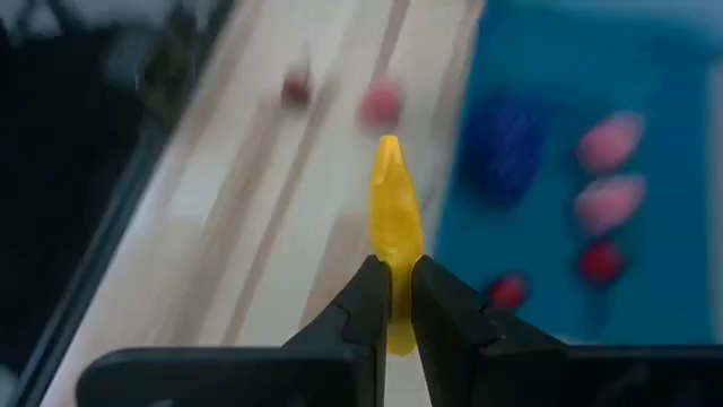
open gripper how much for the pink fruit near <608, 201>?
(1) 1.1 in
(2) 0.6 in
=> 1
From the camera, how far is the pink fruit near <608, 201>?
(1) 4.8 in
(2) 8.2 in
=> 2
